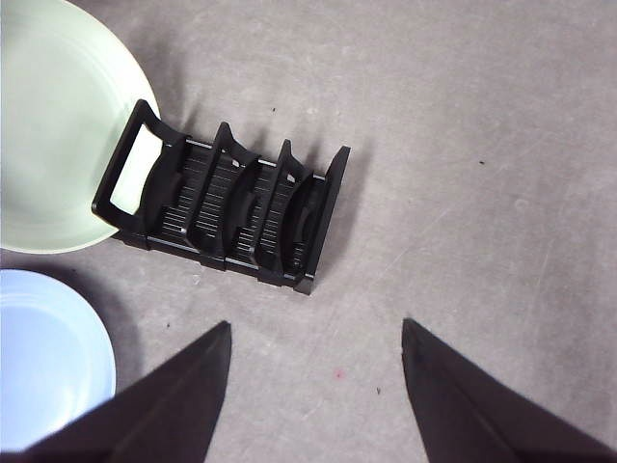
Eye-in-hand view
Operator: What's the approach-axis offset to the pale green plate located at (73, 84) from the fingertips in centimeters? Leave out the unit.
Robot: 29.3
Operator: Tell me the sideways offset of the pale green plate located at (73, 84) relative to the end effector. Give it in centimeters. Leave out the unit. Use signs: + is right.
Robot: -20.9
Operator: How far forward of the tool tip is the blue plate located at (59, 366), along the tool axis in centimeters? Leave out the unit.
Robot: 19.7
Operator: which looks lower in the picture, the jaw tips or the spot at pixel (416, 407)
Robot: the spot at pixel (416, 407)
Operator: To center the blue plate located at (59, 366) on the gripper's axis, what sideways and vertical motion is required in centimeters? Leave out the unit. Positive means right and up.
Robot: (-21.6, -16.7)
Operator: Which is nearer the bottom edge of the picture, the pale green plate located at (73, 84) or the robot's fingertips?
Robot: the robot's fingertips
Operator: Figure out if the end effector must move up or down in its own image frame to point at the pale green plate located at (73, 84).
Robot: up
